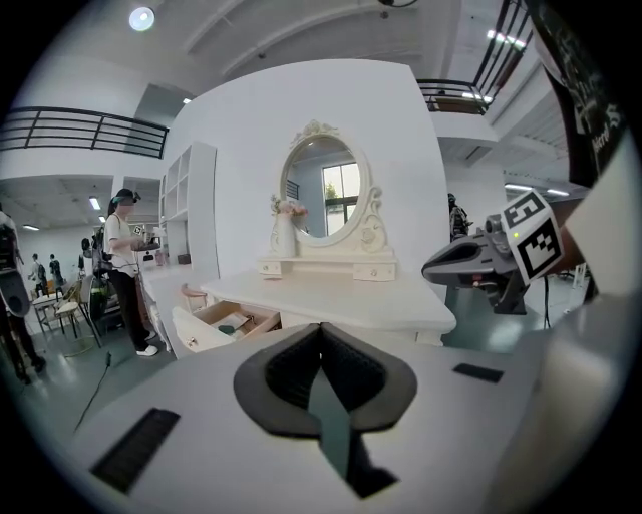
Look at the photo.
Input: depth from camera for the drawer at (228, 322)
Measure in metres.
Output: 0.512 metres
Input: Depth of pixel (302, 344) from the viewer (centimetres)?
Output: 8.4 centimetres
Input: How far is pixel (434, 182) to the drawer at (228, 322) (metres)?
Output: 1.102 metres
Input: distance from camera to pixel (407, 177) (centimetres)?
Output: 62.9 centimetres
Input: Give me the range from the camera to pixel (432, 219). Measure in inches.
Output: 24.1 inches
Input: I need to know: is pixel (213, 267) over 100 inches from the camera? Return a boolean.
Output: false
